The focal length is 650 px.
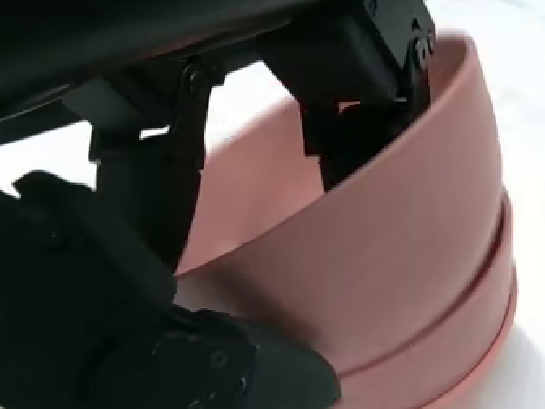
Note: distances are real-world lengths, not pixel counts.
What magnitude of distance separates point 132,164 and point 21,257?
5.7 cm

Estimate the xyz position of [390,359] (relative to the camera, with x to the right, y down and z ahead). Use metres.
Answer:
(0.029, 0.038, 0.159)

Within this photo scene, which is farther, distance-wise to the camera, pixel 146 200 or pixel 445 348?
pixel 445 348

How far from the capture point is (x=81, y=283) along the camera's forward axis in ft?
0.307

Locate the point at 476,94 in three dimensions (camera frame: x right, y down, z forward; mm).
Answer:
(46, -25, 142)

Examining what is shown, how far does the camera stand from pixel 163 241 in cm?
14.0

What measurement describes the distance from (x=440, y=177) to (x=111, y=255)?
0.073 m

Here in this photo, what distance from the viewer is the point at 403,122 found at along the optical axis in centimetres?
13.7

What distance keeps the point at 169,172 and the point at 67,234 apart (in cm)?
5.0

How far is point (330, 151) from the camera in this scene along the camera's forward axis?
14.5cm

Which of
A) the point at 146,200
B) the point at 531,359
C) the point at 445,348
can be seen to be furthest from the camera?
the point at 531,359

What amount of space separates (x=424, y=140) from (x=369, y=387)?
0.069 m

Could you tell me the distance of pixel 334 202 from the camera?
4.94 inches

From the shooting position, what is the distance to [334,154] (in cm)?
14.5

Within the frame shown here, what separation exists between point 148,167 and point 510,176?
9.66 inches

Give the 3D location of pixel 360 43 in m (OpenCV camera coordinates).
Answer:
(0.017, -0.030, 0.118)

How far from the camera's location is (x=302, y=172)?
0.781ft

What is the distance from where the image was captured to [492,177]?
0.156 metres

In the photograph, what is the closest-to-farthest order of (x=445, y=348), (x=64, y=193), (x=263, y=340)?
(x=64, y=193) < (x=263, y=340) < (x=445, y=348)

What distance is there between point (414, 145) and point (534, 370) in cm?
15.2

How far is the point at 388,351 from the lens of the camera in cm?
15.6

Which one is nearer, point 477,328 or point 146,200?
point 146,200

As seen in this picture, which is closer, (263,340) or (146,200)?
(263,340)
